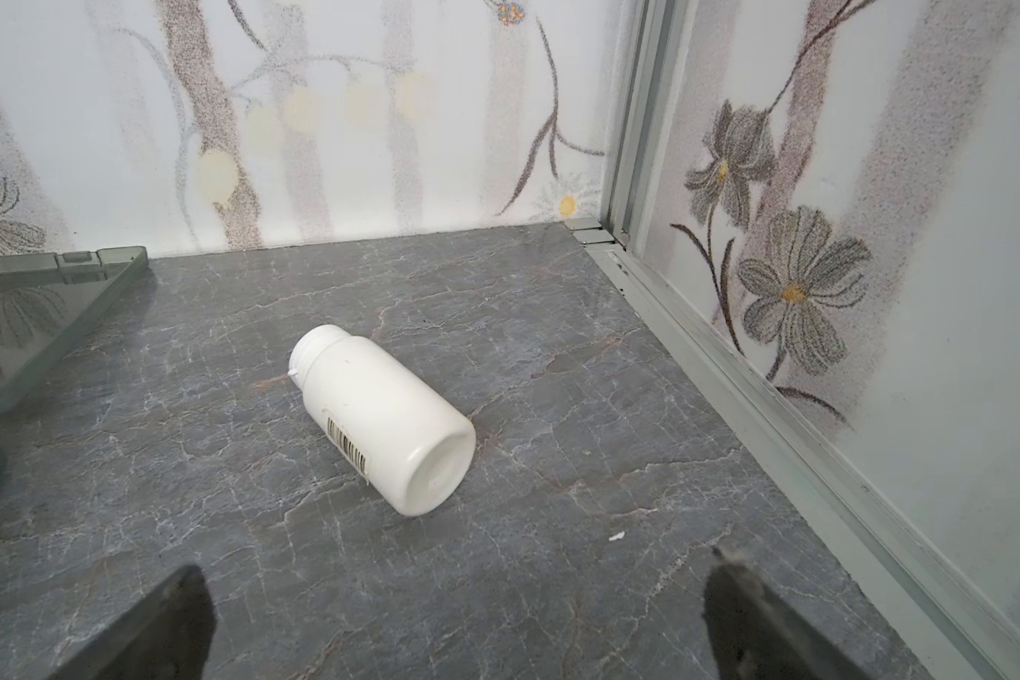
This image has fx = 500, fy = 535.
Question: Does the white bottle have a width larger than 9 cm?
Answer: no

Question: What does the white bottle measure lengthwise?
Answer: 11.5 cm

